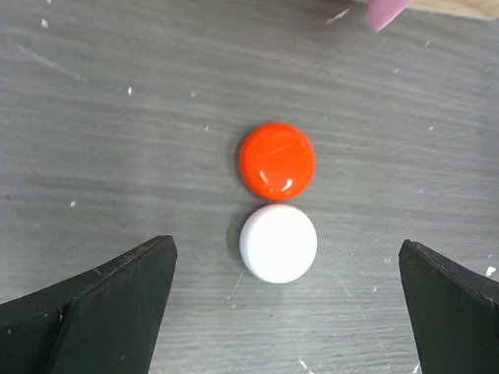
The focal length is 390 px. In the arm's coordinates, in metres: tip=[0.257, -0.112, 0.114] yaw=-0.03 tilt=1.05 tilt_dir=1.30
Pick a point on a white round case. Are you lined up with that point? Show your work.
White round case: at (279, 242)
Where the gripper would land if lowered vertically: (225, 246)
Error right in the picture ≈ 0.029 m
Error up in the picture ≈ 0.003 m
Picture right, in the arm's axes = (cos(yaw), sin(yaw)) = (cos(-0.03), sin(-0.03)) = (1.000, -0.030)
Picture up, in the arm's axes = (-sin(yaw), cos(yaw)) = (0.030, 1.000)
Move = error right · picture right + error up · picture up = 0.029 · (1.000, -0.030) + 0.003 · (0.030, 1.000) = (0.029, 0.002) m
New position = tip + move = (0.257, -0.112) + (0.029, 0.002) = (0.286, -0.110) m
Length of the move = √(0.029² + 0.002²) = 0.029 m
Lined up (within 0.02 m)? 0.029 ≥ 0.02, so no
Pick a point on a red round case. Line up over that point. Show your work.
Red round case: at (277, 160)
Where the gripper would land if lowered vertically: (225, 246)
Error right in the picture ≈ 0.025 m
Error up in the picture ≈ 0.052 m
Picture right, in the arm's axes = (cos(yaw), sin(yaw)) = (cos(-0.03), sin(-0.03)) = (1.000, -0.030)
Picture up, in the arm's axes = (-sin(yaw), cos(yaw)) = (0.030, 1.000)
Move = error right · picture right + error up · picture up = 0.025 · (1.000, -0.030) + 0.052 · (0.030, 1.000) = (0.027, 0.051) m
New position = tip + move = (0.257, -0.112) + (0.027, 0.051) = (0.284, -0.061) m
Length of the move = √(0.027² + 0.051²) = 0.058 m
Lined up to begin with (within 0.02 m)? 0.058 ≥ 0.02, so no
